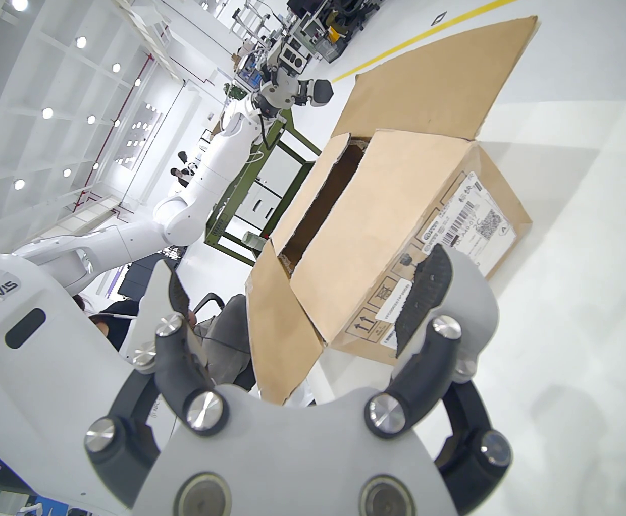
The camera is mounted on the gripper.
estimated depth of point (x=363, y=305): 0.233 meters
which nearer the box at (x=394, y=192) vs point (x=539, y=111): The box at (x=394, y=192)
point (x=50, y=373) depth estimate: 0.278 meters
the box at (x=394, y=192)–point (x=496, y=149) distance: 0.246 meters
